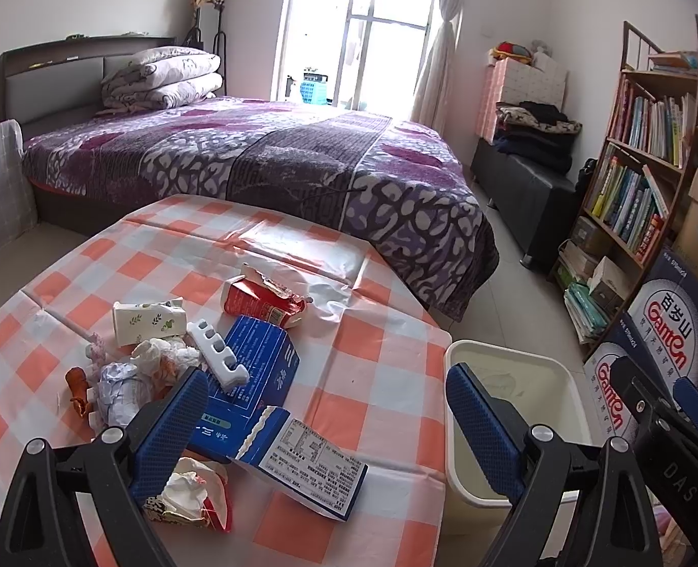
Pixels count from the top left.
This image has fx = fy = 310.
whether the point at (422, 65) is farther from the viewer than the point at (322, 524)
a. Yes b. No
=> a. Yes
At what distance from the camera does the point at (444, 435) appear?
a. 30 cm b. 48 cm c. 19 cm
=> a. 30 cm
Checking: how far is the point at (551, 237) from the point at (312, 44)?
a. 242 cm b. 167 cm
=> a. 242 cm
In this picture, how far from the camera is the point at (312, 44)?
a. 592 cm b. 212 cm c. 355 cm d. 127 cm
=> b. 212 cm
How far is the point at (551, 237) from me, looking through this camera?
a. 70 cm b. 109 cm
=> b. 109 cm
How far is the point at (246, 204) from me, looking through this camera?
a. 43 cm b. 66 cm
=> b. 66 cm
What is the distance between the point at (444, 435) and the point at (422, 65), measured point to point?
a. 120 cm b. 260 cm
=> b. 260 cm
how far away is the point at (470, 54) from the camera in this shot
a. 363 cm b. 190 cm
=> b. 190 cm
